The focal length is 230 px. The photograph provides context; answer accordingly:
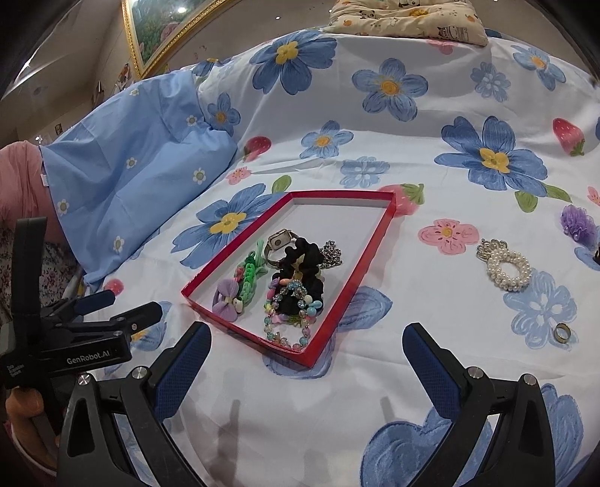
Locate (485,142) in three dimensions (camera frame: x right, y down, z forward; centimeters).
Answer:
(41.9, -26.7, 36.2)

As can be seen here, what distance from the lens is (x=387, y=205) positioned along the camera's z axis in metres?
0.35

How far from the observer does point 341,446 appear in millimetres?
115

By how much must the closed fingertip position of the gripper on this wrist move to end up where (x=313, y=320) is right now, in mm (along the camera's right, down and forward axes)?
(7, 26, 91)

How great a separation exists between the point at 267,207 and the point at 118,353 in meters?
0.40

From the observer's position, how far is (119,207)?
483 millimetres

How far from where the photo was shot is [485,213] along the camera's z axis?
258mm

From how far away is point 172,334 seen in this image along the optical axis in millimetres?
201

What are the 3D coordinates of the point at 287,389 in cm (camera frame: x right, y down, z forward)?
(-1.4, 10.4, 16.0)

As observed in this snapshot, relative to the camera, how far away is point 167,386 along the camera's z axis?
65 millimetres

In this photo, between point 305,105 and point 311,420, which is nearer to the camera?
point 311,420

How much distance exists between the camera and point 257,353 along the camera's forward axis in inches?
7.72

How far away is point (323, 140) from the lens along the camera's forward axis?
1.781 feet

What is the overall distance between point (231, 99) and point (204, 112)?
16.5cm

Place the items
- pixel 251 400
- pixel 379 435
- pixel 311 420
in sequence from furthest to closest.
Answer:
pixel 251 400 > pixel 311 420 > pixel 379 435

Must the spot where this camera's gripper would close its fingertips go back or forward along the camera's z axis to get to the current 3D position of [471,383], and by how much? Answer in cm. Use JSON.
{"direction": "back", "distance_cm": 7.2}

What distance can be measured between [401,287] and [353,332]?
0.239 ft

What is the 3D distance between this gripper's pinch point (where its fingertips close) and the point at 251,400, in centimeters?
9.6

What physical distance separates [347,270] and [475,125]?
18.90 inches

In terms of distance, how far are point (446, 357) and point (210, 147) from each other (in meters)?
0.78

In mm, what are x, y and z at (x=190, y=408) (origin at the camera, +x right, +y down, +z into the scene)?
(-102, 135, 153)

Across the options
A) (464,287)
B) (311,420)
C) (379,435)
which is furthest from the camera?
(464,287)

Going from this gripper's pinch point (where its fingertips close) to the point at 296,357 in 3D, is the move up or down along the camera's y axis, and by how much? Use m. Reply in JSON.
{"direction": "down", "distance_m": 0.045}

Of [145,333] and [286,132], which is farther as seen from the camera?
[286,132]

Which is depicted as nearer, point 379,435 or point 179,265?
point 379,435

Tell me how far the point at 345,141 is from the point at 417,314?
0.47 metres

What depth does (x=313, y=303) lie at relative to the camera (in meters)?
0.22
